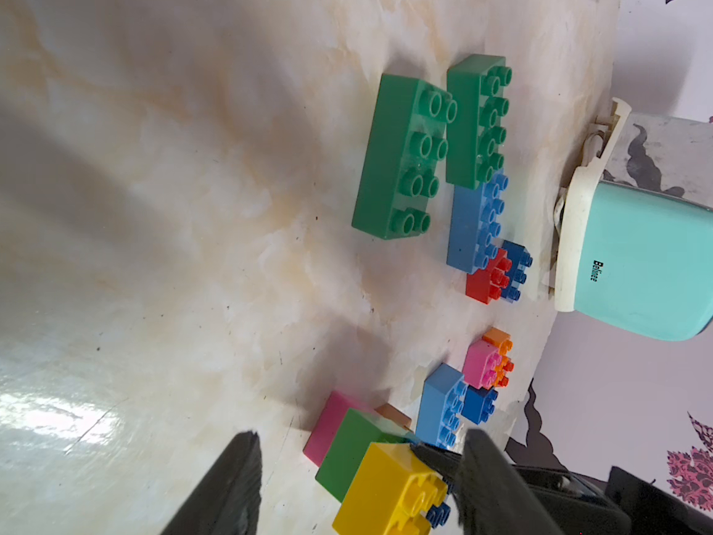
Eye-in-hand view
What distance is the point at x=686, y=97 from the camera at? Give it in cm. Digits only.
59.5
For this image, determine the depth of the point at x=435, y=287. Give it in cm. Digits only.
28.0
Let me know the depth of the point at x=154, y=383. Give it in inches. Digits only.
5.0
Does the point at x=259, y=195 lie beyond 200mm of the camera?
no
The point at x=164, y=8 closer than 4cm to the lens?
no
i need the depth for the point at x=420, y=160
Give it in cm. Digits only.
17.4
